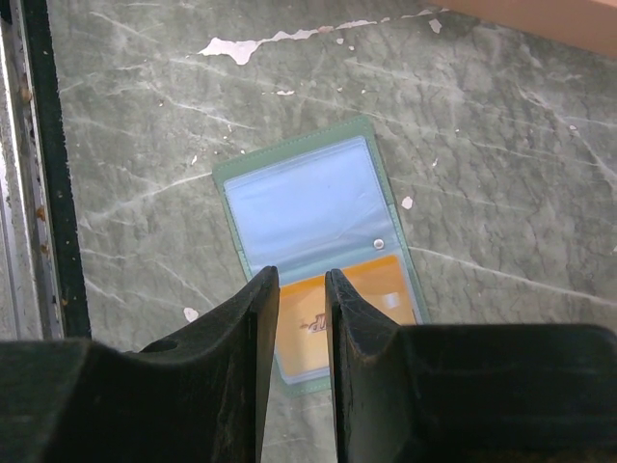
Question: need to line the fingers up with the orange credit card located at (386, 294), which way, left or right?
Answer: right

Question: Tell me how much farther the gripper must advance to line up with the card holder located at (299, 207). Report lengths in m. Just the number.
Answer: 0.079

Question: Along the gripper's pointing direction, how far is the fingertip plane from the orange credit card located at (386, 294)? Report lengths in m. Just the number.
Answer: 0.032

